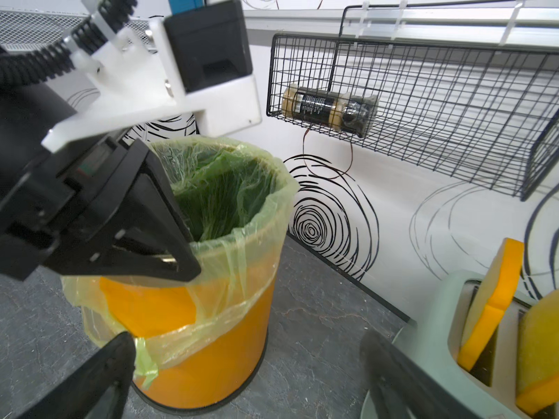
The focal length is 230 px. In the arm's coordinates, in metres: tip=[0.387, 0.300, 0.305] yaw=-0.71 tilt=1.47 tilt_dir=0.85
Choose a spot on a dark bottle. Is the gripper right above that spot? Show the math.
Dark bottle: at (327, 105)
Going straight down, the gripper lands: below the picture
Gap right in the picture ≈ 0.084 m
Gap up in the picture ≈ 0.232 m
Picture right, in the arm's axes = (cos(yaw), sin(yaw)) = (cos(-0.71), sin(-0.71)) = (0.758, -0.652)
Picture up, in the arm's axes = (-sin(yaw), cos(yaw)) = (0.652, 0.758)
Move = gap right · picture right + gap up · picture up = 0.084 · (0.758, -0.652) + 0.232 · (0.652, 0.758) = (0.215, 0.121) m
Target = tip + move = (0.387, 0.300) + (0.215, 0.121) = (0.602, 0.421) m
Length of the move = √(0.215² + 0.121²) = 0.247 m
Lined up (within 0.02 m)? 0.247 ≥ 0.02, so no
